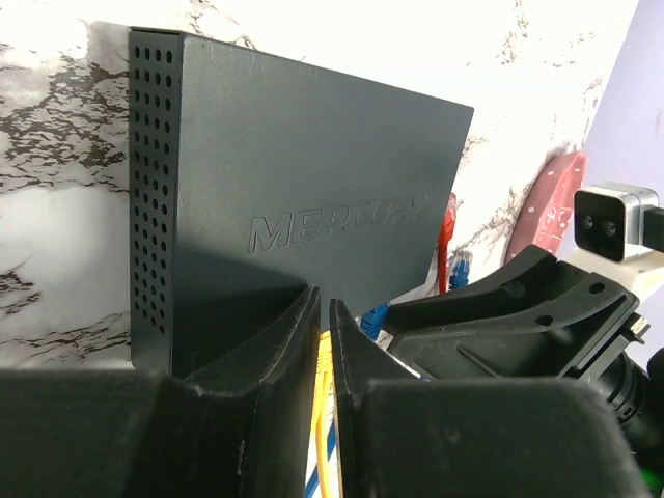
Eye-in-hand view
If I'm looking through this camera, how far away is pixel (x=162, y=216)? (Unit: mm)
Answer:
102 millimeters
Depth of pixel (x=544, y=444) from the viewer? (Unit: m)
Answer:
0.031 meters
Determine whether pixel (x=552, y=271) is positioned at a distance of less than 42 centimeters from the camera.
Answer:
yes
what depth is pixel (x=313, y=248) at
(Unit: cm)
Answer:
14.5 centimeters
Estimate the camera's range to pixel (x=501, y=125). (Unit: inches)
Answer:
12.1 inches
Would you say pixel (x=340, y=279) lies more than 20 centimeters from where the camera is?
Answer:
no
